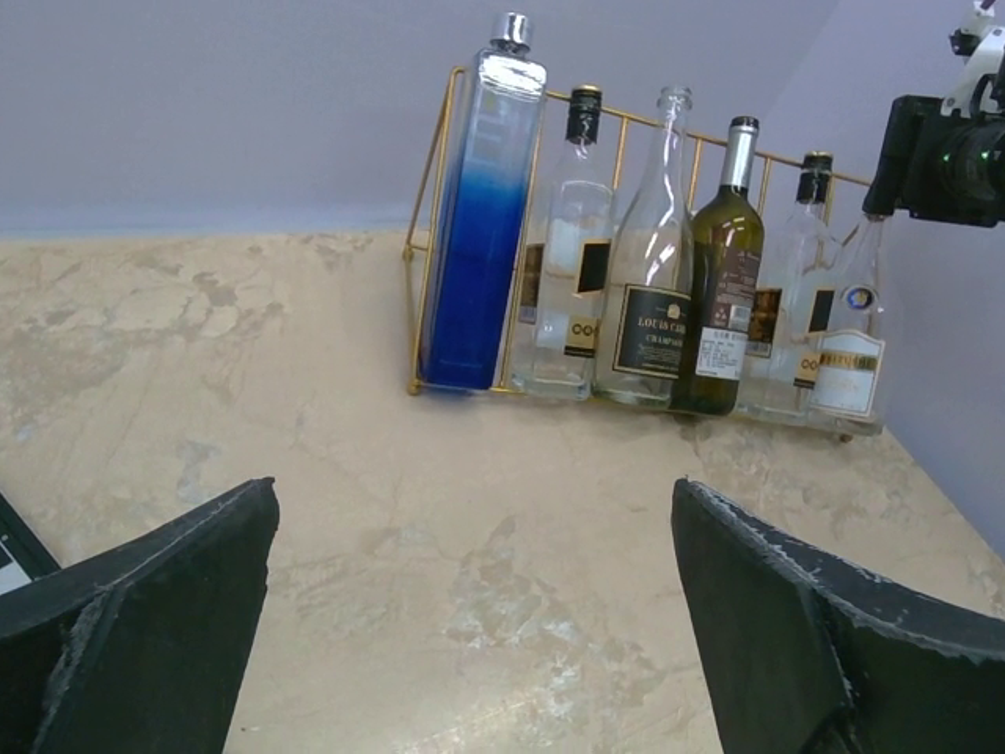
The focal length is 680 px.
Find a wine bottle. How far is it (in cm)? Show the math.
Position in the image: (551, 373)
Edges: (550, 396), (589, 86)
Apparent span = √((589 - 550)² + (396 - 86)²) = 312 px
True span ≈ 27.6 cm
Depth = focal length · true span / apparent span = 680 · 27.6 / 312 = 60.2 cm
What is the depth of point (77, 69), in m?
0.53
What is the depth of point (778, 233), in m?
0.69
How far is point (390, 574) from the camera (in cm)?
48.7
